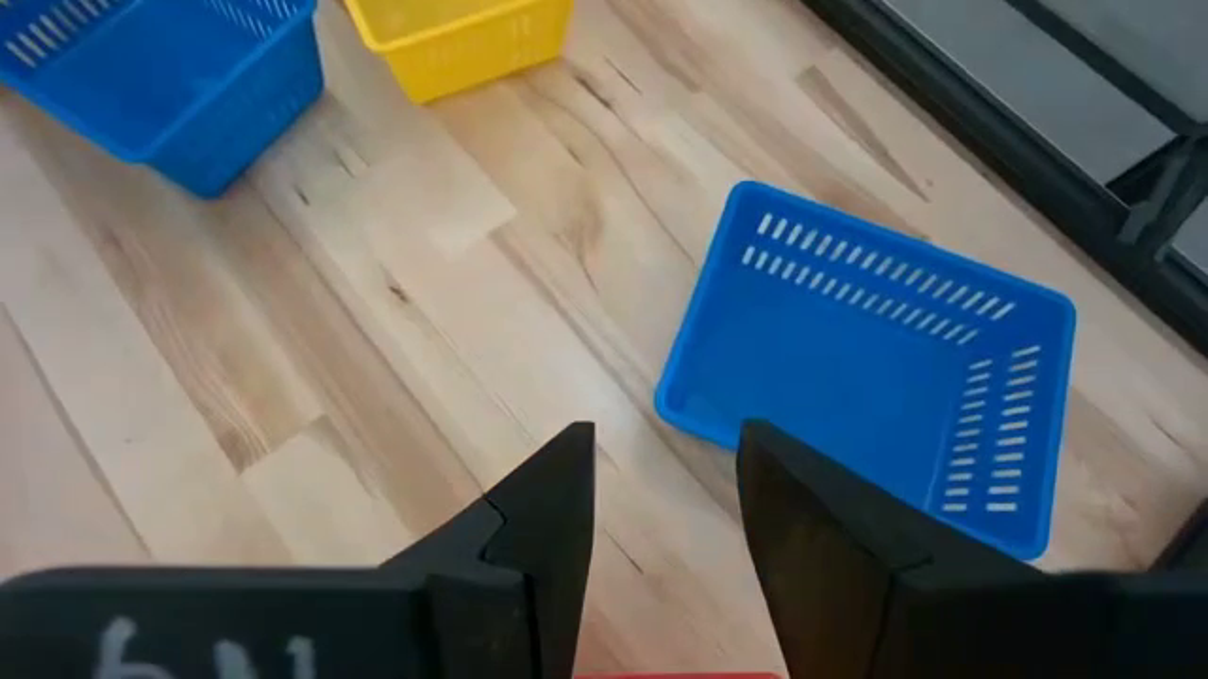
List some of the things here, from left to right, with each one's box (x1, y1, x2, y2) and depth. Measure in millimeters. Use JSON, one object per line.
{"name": "blue plastic basket", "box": [0, 0, 323, 198], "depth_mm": 334}
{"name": "blue plastic basket", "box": [657, 183, 1076, 558], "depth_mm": 295}
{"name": "black metal frame", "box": [802, 0, 1208, 355], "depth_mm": 311}

